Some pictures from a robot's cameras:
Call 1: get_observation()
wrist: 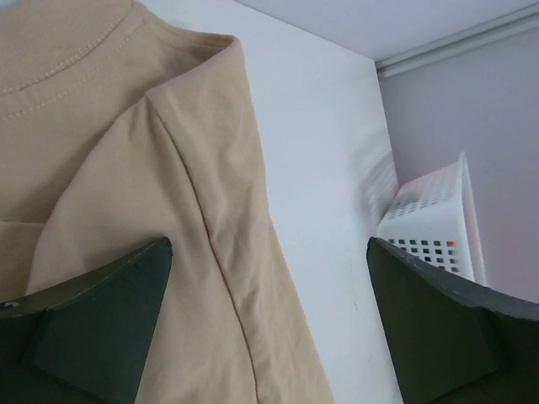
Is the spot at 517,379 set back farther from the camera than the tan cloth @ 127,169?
nope
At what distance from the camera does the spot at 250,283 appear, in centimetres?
19.4
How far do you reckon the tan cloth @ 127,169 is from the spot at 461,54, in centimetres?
57.8
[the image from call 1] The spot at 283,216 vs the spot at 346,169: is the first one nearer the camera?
yep
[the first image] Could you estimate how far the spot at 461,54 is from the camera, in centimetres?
52.6
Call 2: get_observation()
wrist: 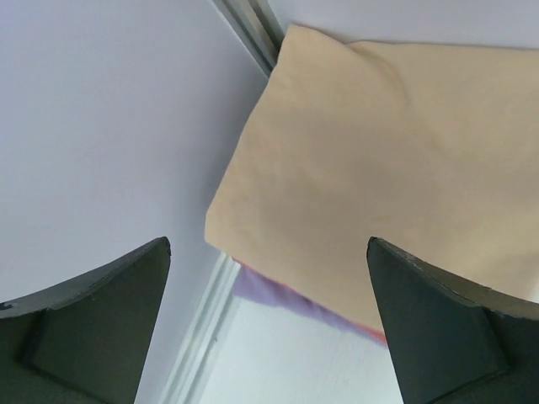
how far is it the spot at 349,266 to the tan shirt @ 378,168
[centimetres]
9.1
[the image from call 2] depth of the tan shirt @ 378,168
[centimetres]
29.5
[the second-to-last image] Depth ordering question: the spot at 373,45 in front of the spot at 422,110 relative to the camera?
yep
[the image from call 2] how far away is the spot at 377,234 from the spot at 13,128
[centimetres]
26.7
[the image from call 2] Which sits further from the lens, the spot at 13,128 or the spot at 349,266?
spot at 349,266
